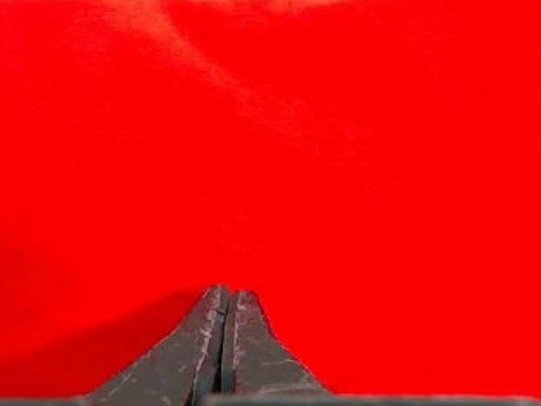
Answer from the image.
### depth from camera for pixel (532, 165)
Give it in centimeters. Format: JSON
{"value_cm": 19.0}

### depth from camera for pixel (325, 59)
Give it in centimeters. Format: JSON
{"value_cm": 17.5}

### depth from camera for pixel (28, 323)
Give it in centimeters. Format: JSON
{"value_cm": 14.8}

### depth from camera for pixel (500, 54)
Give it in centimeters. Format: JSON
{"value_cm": 19.0}

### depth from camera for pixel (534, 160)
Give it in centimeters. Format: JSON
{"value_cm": 19.0}

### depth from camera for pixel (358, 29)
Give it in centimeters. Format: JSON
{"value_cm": 17.8}

